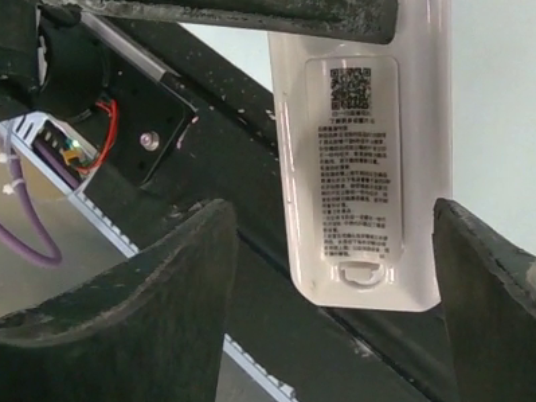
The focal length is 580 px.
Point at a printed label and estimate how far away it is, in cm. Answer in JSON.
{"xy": [353, 84], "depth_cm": 14.8}
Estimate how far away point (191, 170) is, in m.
0.42
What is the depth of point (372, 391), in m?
0.35
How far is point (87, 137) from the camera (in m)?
0.44
